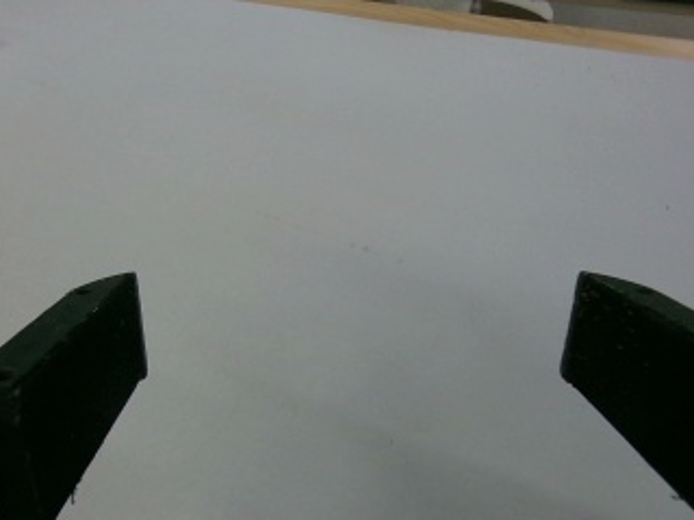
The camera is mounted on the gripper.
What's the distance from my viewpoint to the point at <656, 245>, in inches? 8.0
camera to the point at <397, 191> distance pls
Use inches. 8.7
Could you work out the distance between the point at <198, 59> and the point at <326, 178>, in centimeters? 15.6
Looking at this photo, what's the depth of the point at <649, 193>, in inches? 8.9
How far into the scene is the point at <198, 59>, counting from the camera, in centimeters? 31.0
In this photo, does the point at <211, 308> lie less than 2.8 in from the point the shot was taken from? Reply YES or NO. NO
